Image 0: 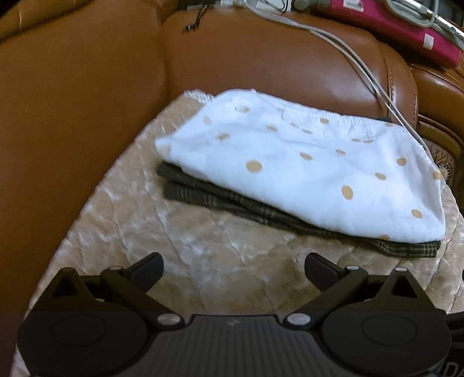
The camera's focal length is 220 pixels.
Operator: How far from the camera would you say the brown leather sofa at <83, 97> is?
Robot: The camera is separated from the brown leather sofa at <83, 97> by 21.0 centimetres.
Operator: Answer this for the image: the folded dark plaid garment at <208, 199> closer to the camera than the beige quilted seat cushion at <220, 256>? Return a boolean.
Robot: False
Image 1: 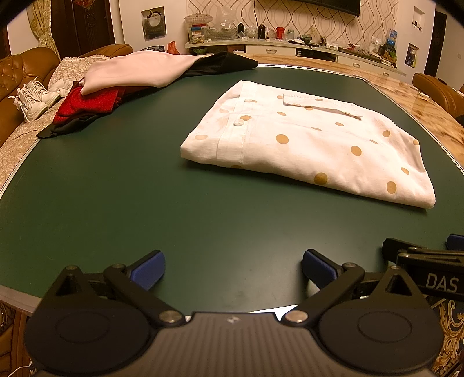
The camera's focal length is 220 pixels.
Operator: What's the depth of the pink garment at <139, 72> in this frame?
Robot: Judging by eye, the pink garment at <139, 72> is 34.6 centimetres from the camera.
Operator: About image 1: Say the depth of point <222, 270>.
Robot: The distance from the camera to point <222, 270> is 14.6 centimetres.
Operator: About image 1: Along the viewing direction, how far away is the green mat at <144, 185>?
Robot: Judging by eye, the green mat at <144, 185> is 20.3 centimetres from the camera.
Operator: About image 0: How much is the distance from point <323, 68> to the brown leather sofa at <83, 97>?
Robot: Point <323, 68> and the brown leather sofa at <83, 97> sit about 38.3 centimetres from each other.
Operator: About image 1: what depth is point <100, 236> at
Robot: Point <100, 236> lies at roughly 16.4 centimetres from the camera.
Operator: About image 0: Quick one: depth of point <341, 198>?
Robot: The photo places point <341, 198> at a depth of 16.4 centimetres.
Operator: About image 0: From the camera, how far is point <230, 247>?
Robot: The z-distance from the camera to point <230, 247> is 17.5 centimetres.
